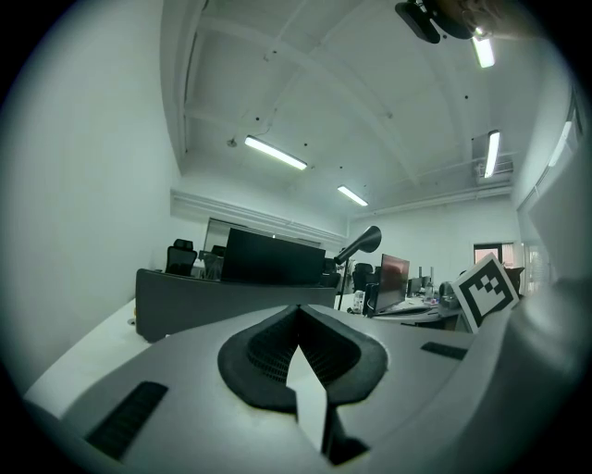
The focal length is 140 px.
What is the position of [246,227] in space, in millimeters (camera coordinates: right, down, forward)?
(-1325, -263, 3510)

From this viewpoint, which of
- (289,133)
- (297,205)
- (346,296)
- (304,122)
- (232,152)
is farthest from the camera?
(297,205)

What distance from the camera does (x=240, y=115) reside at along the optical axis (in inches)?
78.16

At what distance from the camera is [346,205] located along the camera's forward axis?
4.817m

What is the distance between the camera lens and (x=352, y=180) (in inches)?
139.81

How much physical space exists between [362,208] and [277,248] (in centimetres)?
463.5

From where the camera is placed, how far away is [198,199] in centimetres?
259.8

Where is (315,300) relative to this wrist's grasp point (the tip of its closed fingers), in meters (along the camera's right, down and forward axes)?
(0.078, 0.241, 0.505)

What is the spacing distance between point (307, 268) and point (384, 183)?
3.883 meters

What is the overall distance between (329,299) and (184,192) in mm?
3223

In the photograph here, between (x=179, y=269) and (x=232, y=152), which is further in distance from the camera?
(x=232, y=152)

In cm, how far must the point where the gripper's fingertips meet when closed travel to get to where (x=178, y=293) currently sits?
45.5

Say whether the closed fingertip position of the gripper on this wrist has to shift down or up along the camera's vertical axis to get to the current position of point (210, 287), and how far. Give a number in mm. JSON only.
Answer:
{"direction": "down", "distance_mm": 109}

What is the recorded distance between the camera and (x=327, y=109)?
1829 mm

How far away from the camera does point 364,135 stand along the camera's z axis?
218.7 centimetres

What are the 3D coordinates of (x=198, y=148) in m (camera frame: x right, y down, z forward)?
(-2.438, -2.191, 2.676)

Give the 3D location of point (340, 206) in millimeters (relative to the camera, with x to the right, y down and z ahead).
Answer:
(1576, -1106, 4882)

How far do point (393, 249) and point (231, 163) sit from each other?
4.969 m

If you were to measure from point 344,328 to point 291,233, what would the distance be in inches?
152.17

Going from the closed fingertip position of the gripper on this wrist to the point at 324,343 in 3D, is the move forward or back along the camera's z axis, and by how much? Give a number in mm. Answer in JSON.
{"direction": "back", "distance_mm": 36}

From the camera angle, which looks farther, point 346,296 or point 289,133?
point 289,133

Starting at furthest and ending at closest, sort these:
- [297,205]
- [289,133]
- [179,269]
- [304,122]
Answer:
[297,205]
[289,133]
[304,122]
[179,269]

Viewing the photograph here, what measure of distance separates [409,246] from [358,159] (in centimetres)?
265.4

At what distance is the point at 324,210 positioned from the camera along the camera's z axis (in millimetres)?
4510

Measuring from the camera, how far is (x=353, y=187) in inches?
149.64

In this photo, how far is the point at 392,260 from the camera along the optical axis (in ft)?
2.735
